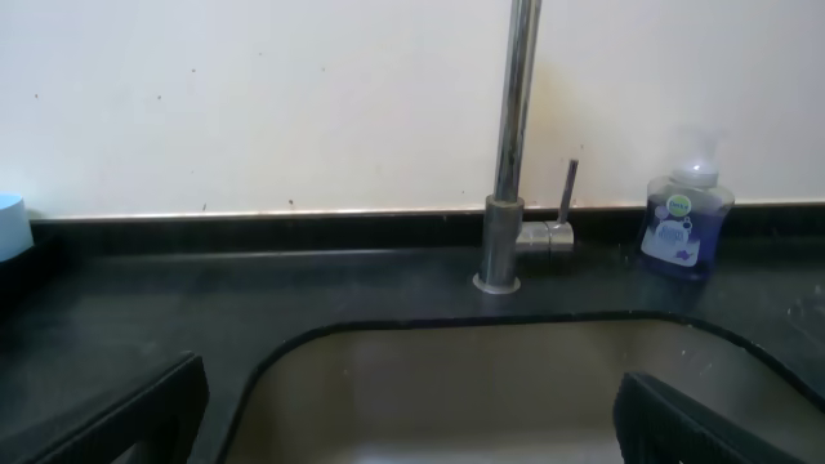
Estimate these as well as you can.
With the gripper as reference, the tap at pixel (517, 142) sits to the right.
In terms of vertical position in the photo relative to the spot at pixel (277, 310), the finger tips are further down.
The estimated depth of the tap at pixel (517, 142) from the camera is 38.9 centimetres.
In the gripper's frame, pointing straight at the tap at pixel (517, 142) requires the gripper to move down.
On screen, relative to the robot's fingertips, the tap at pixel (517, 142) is higher.
